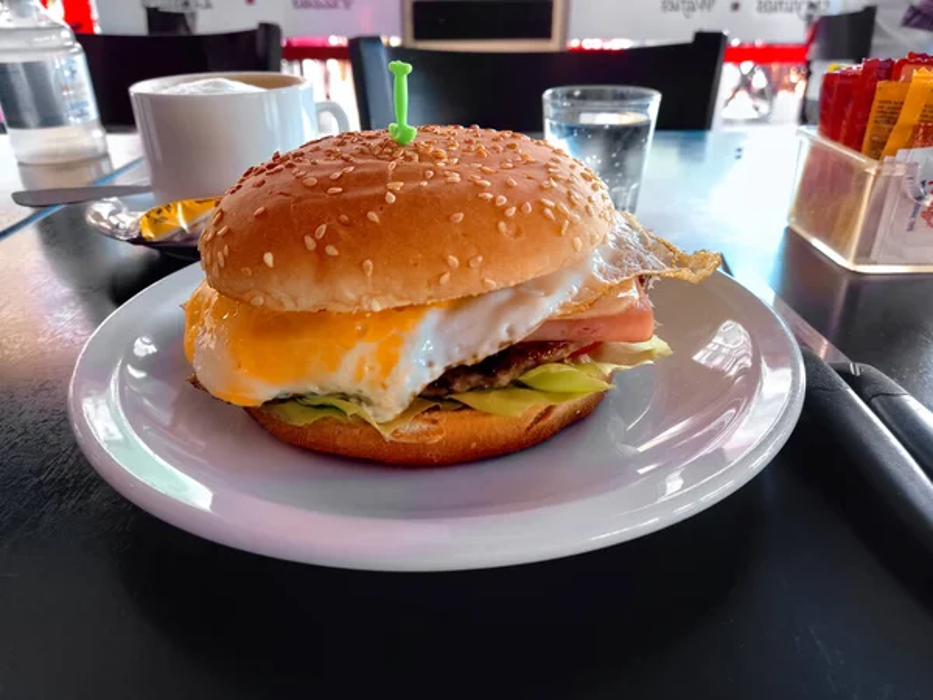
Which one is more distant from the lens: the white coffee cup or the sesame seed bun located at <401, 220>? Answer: I'd go with the white coffee cup.
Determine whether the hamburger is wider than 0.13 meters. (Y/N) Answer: N.
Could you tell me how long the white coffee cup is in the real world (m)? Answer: 0.098 meters end to end.
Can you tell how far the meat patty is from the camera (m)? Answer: About 0.299 meters from the camera.
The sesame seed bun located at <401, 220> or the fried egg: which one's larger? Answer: The fried egg is bigger in reality.
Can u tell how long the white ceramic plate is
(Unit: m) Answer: I make the white ceramic plate about 0.203 meters.
